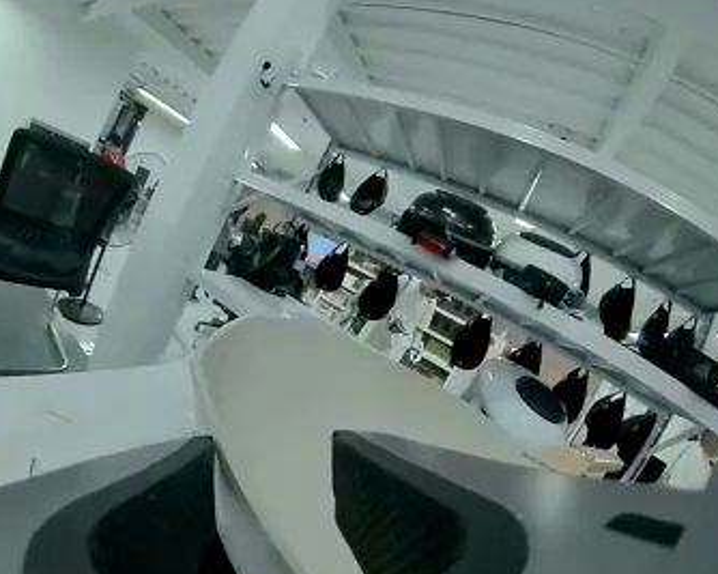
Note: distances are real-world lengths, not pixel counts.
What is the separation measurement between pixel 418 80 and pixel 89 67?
372.6 cm

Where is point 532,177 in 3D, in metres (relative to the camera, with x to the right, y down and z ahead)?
(0.610, -0.369, 1.091)

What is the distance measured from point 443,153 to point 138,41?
431.7 cm

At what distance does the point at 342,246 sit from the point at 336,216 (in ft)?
2.088

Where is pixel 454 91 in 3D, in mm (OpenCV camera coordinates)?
(798, -1488, 2351)

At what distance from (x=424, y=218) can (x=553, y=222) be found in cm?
80.7

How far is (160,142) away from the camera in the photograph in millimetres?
5052

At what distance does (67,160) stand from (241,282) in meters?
0.851

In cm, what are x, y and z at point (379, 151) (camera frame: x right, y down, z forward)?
(11.6, -65.1, 153.4)

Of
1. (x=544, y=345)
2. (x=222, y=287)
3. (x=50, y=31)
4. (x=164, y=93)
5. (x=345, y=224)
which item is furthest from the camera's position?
(x=164, y=93)

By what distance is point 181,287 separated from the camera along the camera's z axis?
3.769ft

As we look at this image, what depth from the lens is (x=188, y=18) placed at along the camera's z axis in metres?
2.312

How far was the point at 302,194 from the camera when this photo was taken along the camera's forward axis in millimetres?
1037

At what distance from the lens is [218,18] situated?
7.404ft

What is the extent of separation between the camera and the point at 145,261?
106.4cm

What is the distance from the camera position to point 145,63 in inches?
135.93

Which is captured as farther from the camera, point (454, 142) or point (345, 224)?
point (454, 142)

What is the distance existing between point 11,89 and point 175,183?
3505mm

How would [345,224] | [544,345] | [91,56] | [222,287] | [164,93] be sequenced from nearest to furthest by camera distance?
[345,224] < [222,287] < [544,345] < [91,56] < [164,93]

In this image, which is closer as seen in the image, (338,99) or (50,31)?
(338,99)

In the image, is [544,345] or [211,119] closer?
[211,119]

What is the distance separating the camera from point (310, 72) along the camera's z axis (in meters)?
1.173

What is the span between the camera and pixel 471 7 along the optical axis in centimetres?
150.3
